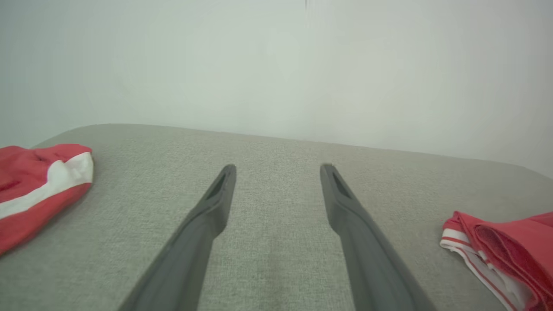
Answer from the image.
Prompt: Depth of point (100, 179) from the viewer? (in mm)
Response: 231 millimetres

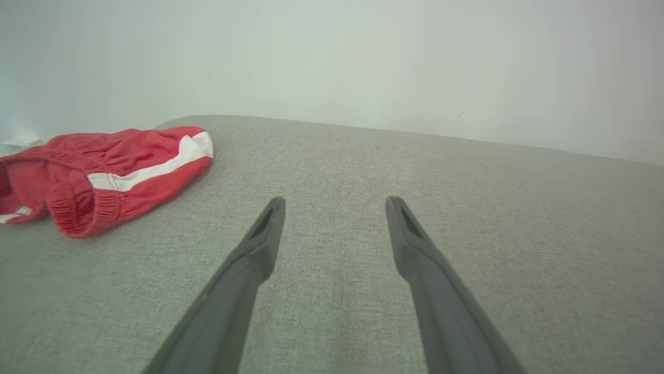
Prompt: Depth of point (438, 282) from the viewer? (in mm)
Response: 67 millimetres

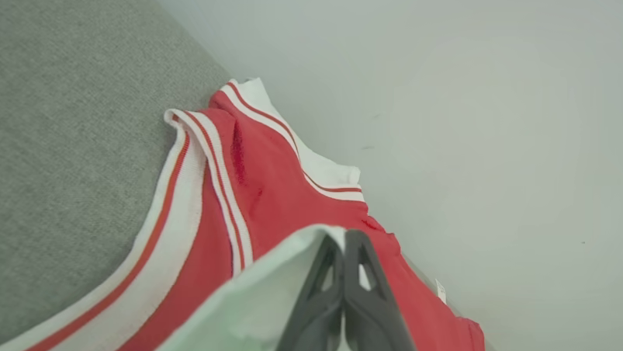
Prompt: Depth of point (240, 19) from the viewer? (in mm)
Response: 438 millimetres

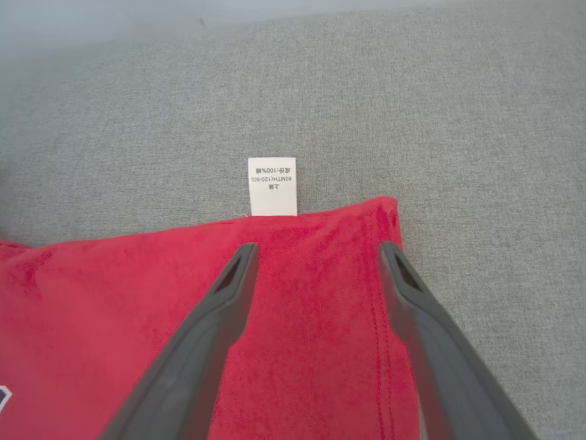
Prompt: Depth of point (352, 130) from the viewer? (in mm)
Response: 192 millimetres

